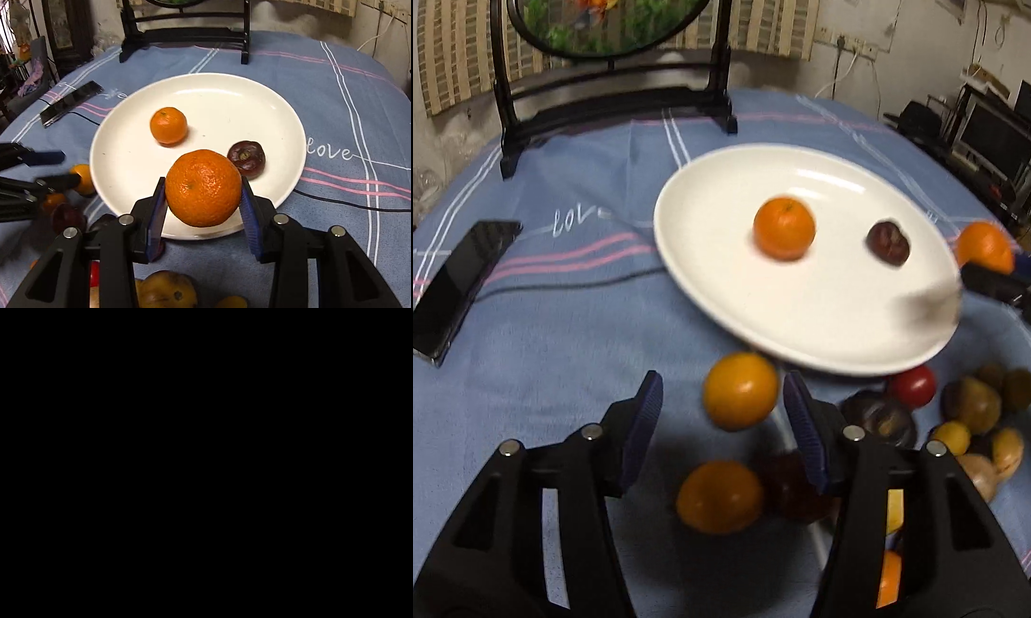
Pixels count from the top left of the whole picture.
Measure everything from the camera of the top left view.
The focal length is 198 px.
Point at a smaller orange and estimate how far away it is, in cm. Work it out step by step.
Location: (169, 126)
Opposite edges: (152, 134), (186, 118)
Size in pixels = √((186 - 152)² + (134 - 118)²) = 38 px
Physical size ≈ 4.5 cm
Distance = focal length · physical size / size in pixels = 198 · 4.5 / 38 = 23.4 cm
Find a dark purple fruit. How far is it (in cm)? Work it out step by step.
Location: (246, 159)
Opposite edges: (237, 142), (262, 173)
Size in pixels = √((262 - 237)² + (173 - 142)²) = 40 px
Physical size ≈ 4.2 cm
Distance = focal length · physical size / size in pixels = 198 · 4.2 / 40 = 20.8 cm
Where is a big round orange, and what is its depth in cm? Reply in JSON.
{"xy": [203, 187], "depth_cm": 9.3}
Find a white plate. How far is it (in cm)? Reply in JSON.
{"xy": [130, 147], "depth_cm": 24.6}
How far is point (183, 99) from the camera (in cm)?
30.7
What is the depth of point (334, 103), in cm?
27.7
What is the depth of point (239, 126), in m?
0.259
